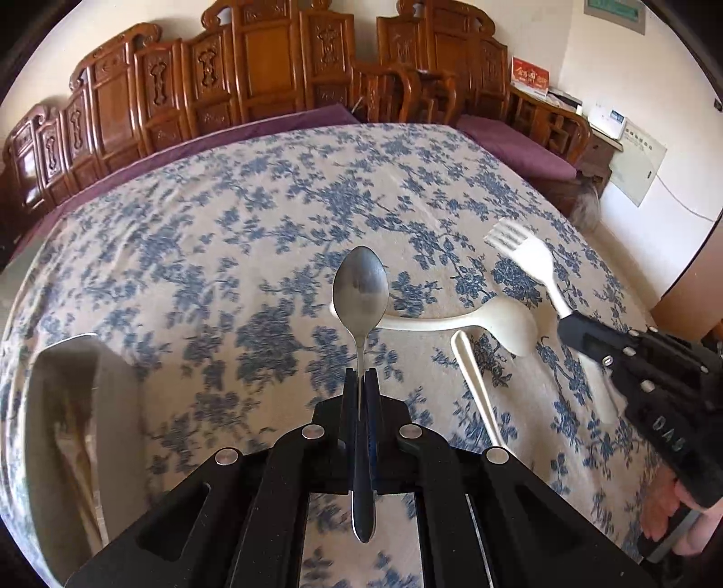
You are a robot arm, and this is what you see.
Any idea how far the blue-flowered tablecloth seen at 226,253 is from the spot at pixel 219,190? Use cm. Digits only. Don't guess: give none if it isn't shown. 14.6
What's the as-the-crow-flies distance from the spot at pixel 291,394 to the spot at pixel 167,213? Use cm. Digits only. 31.2
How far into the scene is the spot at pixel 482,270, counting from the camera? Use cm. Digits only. 24.5
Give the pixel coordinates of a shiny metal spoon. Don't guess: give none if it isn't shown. 360,290
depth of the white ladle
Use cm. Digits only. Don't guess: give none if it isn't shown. 18.7
